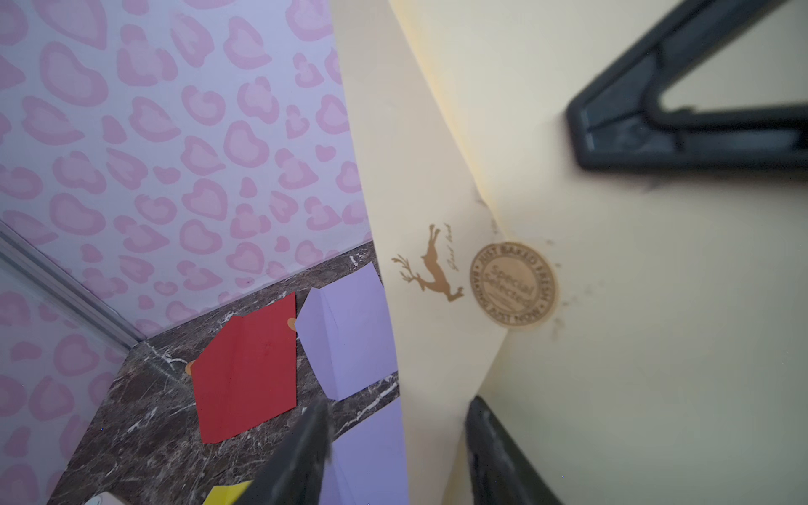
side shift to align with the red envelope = left by 0.24 m
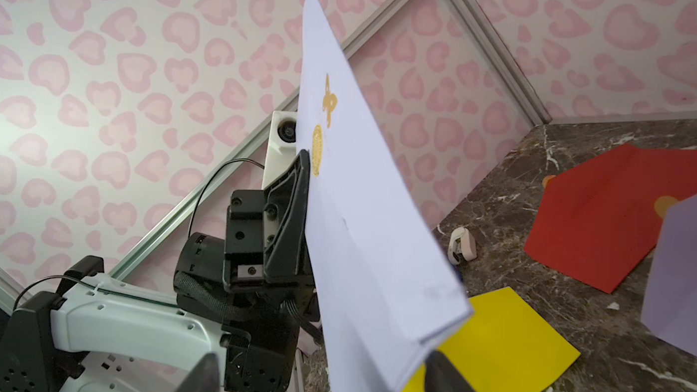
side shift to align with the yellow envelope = right by 0.23 m
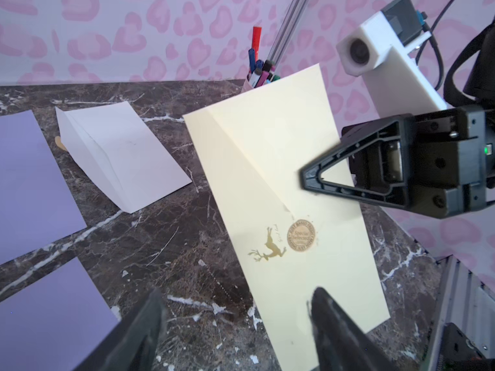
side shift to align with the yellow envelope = right by 0.05 m
